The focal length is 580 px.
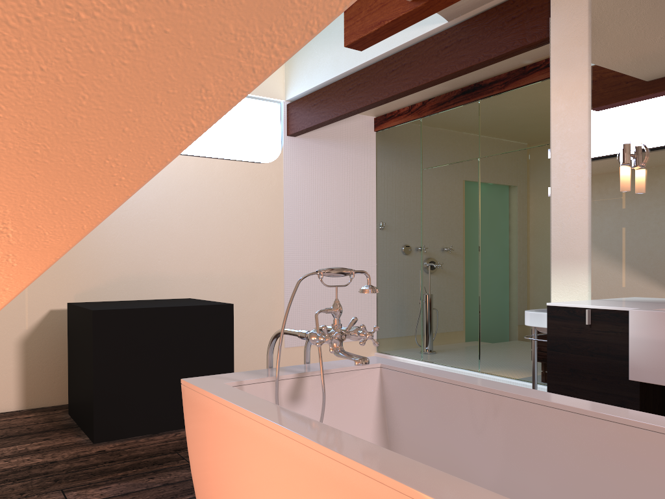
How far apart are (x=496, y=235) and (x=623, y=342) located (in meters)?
2.37

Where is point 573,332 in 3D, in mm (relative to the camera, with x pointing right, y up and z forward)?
(1026, -255, 2454)

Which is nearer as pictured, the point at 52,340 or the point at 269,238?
the point at 52,340

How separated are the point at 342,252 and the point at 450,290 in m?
1.16

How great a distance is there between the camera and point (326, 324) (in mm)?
5512

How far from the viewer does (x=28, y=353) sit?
410cm

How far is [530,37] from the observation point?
3.11 m

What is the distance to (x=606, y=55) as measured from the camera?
2.72 metres

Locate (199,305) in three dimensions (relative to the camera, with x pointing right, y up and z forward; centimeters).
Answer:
(-84, -21, 363)

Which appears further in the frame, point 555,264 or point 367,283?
point 555,264

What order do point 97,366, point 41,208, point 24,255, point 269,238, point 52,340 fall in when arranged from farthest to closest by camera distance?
point 269,238 > point 52,340 > point 97,366 > point 24,255 > point 41,208

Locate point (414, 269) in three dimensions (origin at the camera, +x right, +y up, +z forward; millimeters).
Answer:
(765, 30, 5360)

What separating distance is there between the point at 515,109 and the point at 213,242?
8.68 ft

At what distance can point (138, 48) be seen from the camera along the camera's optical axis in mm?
489

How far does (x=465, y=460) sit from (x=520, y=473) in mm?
208

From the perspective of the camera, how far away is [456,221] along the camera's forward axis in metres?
4.92

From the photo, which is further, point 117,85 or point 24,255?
point 24,255

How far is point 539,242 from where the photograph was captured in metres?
4.24

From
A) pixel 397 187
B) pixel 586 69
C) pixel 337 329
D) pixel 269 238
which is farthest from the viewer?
pixel 397 187

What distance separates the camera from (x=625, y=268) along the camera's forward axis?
263 centimetres

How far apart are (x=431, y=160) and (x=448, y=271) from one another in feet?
3.35

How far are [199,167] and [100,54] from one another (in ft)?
14.6

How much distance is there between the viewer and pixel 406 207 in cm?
545
